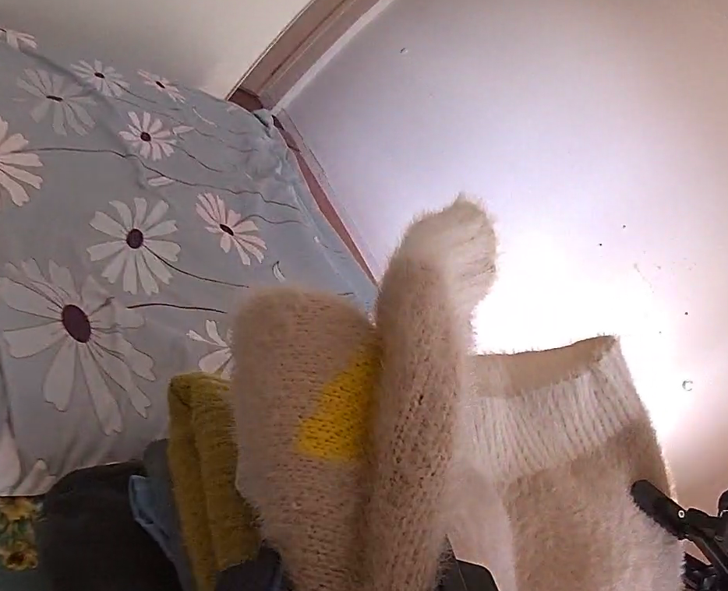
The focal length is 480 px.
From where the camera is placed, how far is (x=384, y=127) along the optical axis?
240.9 cm

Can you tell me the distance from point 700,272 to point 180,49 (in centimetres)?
191.6

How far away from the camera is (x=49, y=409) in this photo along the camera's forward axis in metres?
0.37

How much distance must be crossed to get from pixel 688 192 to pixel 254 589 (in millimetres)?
1940

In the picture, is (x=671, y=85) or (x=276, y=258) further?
(x=671, y=85)

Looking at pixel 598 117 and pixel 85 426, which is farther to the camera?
pixel 598 117

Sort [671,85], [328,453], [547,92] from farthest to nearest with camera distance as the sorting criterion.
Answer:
[547,92] > [671,85] > [328,453]

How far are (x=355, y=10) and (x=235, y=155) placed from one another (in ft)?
6.78

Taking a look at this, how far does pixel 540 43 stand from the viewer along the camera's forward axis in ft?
6.12

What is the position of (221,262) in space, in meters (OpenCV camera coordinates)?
(-0.231, -0.060, 0.765)

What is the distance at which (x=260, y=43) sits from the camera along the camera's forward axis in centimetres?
143.9

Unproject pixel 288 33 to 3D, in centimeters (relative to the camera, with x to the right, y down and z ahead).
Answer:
(-43.2, -165.5, 263.9)

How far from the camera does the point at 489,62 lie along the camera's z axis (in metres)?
2.03

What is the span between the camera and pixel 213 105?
120.2 centimetres

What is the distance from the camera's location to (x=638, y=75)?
1586 millimetres

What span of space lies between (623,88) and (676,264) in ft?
2.45

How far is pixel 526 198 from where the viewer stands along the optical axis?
191.1 centimetres

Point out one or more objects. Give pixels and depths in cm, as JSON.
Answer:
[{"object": "fuzzy beige sweater", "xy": [363, 473], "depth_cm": 9.9}]
